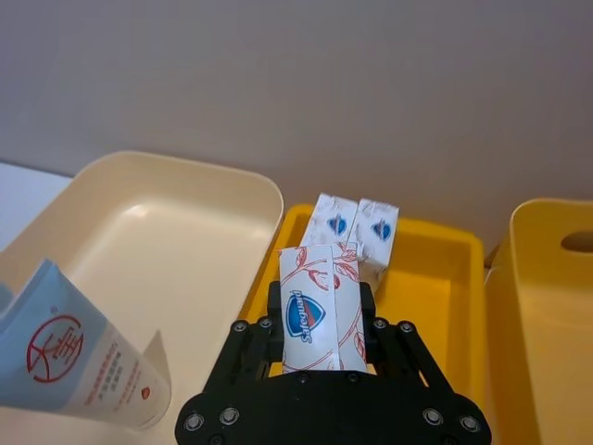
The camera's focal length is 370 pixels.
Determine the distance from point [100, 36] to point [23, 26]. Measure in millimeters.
85mm
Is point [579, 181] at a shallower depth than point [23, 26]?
yep
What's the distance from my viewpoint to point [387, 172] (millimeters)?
334mm
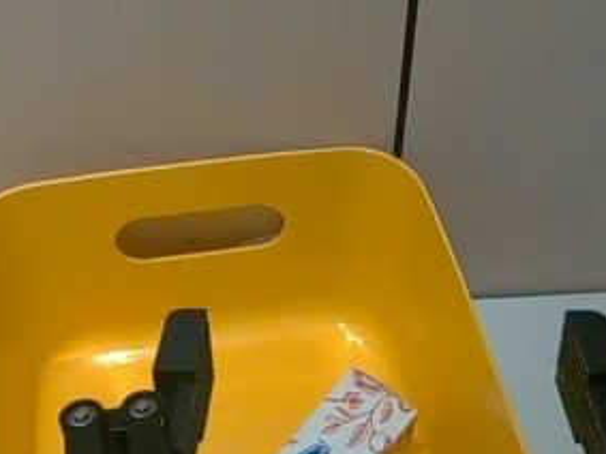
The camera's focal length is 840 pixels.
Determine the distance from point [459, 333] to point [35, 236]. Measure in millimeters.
194mm
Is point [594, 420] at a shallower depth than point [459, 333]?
yep
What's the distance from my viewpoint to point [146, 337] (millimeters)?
451mm
